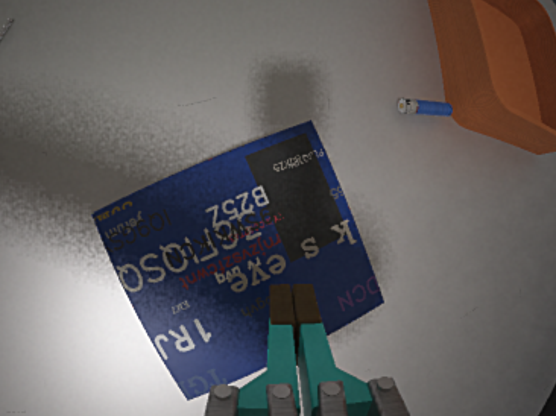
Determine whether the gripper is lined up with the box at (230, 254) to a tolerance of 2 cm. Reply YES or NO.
NO
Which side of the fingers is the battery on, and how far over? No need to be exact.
About 10 cm to the right.
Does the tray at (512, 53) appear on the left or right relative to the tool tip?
Confirmed: right.
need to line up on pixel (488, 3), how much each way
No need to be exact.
23 cm to the right and 22 cm up.
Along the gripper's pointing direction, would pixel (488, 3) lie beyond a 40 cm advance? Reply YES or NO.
NO
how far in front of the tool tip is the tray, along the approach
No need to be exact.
The tray: 16 cm.
